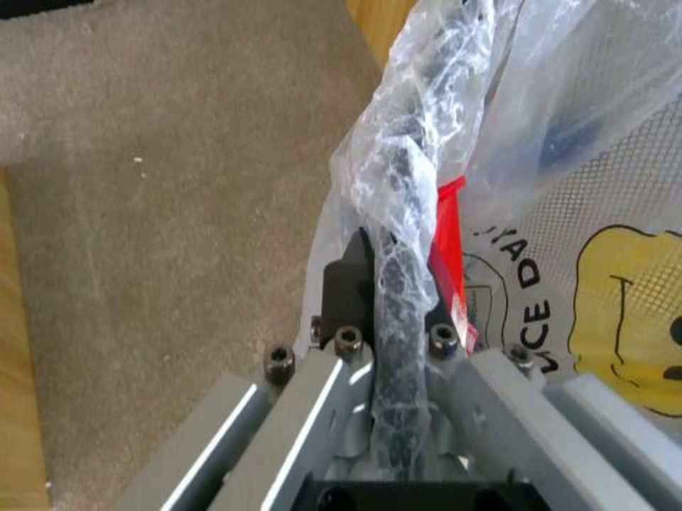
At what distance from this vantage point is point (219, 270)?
1.703ft

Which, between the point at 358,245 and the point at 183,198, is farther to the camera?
the point at 183,198

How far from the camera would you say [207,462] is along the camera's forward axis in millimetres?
71

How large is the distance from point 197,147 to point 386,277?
572mm

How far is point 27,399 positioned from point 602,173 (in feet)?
1.918

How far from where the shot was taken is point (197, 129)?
0.610 metres

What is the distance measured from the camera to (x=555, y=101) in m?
0.195

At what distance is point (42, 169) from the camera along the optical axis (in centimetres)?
53.6

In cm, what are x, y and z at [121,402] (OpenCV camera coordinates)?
(-27.4, 13.7, 43.3)

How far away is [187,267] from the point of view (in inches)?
20.16

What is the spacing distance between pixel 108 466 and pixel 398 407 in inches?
17.58

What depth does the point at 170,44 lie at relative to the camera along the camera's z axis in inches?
26.69

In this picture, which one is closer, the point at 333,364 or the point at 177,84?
the point at 333,364

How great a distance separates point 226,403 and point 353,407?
3.6cm

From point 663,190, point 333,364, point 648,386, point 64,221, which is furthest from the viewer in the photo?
point 64,221

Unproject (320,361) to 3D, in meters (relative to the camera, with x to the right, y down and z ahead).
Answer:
(-0.005, 0.020, 0.090)

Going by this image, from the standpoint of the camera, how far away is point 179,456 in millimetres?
70

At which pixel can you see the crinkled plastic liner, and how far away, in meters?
[398,162], 0.114 meters
